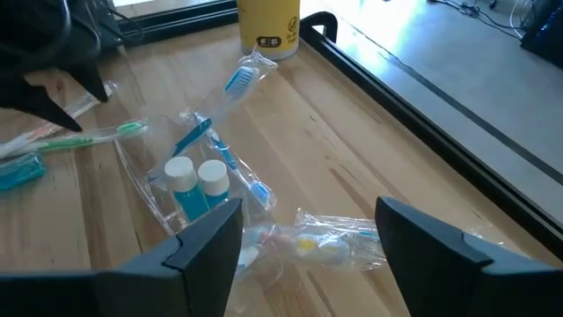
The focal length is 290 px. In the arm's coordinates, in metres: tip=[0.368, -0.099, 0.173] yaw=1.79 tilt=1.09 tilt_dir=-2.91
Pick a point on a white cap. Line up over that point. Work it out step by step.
White cap: at (212, 171)
Going straight down, the gripper lands: below the picture
Error right in the picture ≈ -0.072 m
Error up in the picture ≈ 0.084 m
Picture right, in the arm's axes = (cos(yaw), sin(yaw)) = (cos(1.79), sin(1.79)) = (-0.217, 0.976)
Picture up, in the arm's axes = (-sin(yaw), cos(yaw)) = (-0.976, -0.217)
Move = error right · picture right + error up · picture up = -0.072 · (-0.217, 0.976) + 0.084 · (-0.976, -0.217) = (-0.066, -0.088) m
New position = tip + move = (0.368, -0.099) + (-0.066, -0.088) = (0.302, -0.187) m
Distance to move = √((-0.066)² + (-0.088)²) = 0.110 m
Lined up before the move (within 0.02 m)? 0.110 ≥ 0.02, so no
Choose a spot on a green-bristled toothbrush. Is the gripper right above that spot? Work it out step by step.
Green-bristled toothbrush: at (102, 136)
Going straight down, the gripper lands: below the picture
Error right in the picture ≈ -0.260 m
Error up in the picture ≈ 0.212 m
Picture right, in the arm's axes = (cos(yaw), sin(yaw)) = (cos(1.79), sin(1.79)) = (-0.217, 0.976)
Picture up, in the arm's axes = (-sin(yaw), cos(yaw)) = (-0.976, -0.217)
Move = error right · picture right + error up · picture up = -0.260 · (-0.217, 0.976) + 0.212 · (-0.976, -0.217) = (-0.150, -0.300) m
New position = tip + move = (0.368, -0.099) + (-0.150, -0.300) = (0.218, -0.399) m
Distance to move = √((-0.150)² + (-0.300)²) = 0.335 m
Lined up (within 0.02 m)? 0.335 ≥ 0.02, so no
